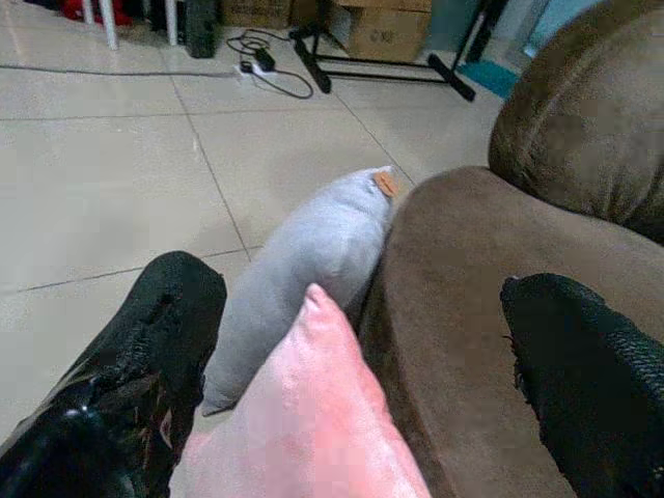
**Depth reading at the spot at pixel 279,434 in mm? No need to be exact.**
402

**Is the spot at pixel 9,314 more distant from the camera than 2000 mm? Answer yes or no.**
No

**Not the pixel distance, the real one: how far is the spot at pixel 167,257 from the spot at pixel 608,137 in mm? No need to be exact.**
611

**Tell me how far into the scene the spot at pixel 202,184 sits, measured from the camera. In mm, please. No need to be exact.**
1037

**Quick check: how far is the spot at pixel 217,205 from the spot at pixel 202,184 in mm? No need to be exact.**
85

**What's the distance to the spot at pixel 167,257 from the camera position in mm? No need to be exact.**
93

